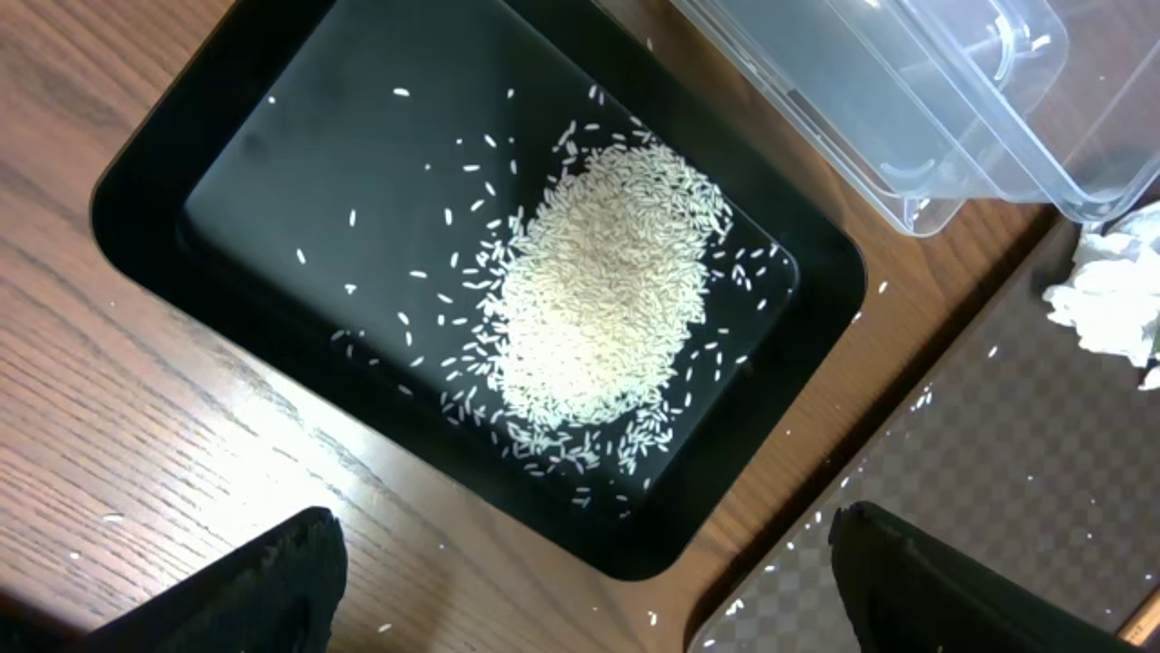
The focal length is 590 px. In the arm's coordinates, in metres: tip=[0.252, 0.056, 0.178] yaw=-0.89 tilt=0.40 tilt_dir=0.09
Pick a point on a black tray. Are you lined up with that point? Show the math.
Black tray: pixel (280, 142)
Going straight down, the gripper lands at: (491, 352)
Offset right in the picture ~ -0.086 m
Offset up in the picture ~ 0.091 m
Picture right, in the arm's axes = (cos(yaw), sin(yaw)) = (cos(-0.89), sin(-0.89)) = (0.629, -0.777)
Picture up, in the arm's axes = (-sin(yaw), cos(yaw)) = (0.777, 0.629)
Move = offset right * picture right + offset up * picture up = -0.086 * (0.629, -0.777) + 0.091 * (0.777, 0.629) = (0.017, 0.124) m
Goal = tip + move = (0.252, 0.056) + (0.017, 0.124) = (0.269, 0.180) m
Length of the move = sqrt(0.017**2 + 0.124**2) = 0.125 m
Lined up (within 0.02 m)? 0.125 >= 0.02, so no
